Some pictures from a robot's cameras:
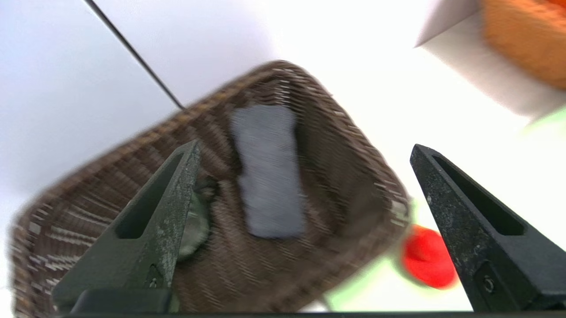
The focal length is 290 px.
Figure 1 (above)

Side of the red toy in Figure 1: right.
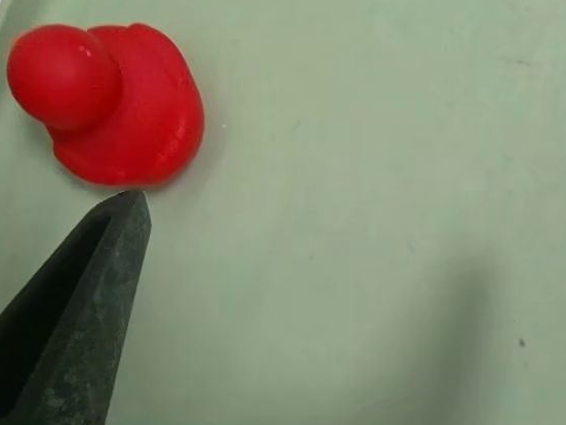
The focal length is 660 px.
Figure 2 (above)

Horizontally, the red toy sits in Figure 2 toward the left.
